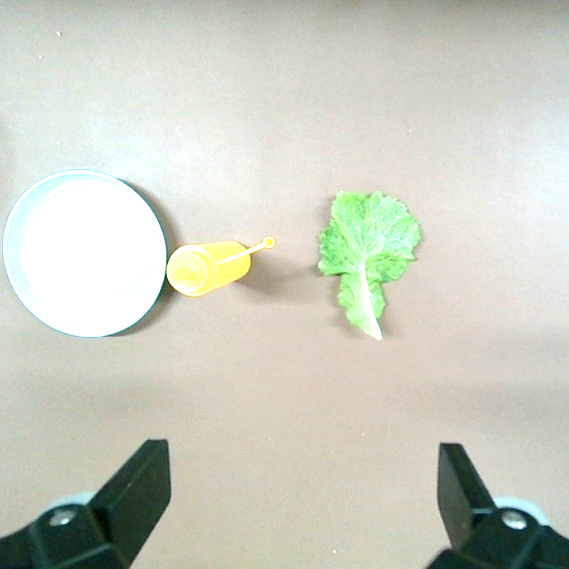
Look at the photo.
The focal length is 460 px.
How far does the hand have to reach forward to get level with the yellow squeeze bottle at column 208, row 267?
roughly 26 centimeters
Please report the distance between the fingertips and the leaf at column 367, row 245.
roughly 39 centimeters
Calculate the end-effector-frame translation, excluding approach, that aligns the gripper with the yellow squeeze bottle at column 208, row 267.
left by 11 centimeters / up by 5 centimeters
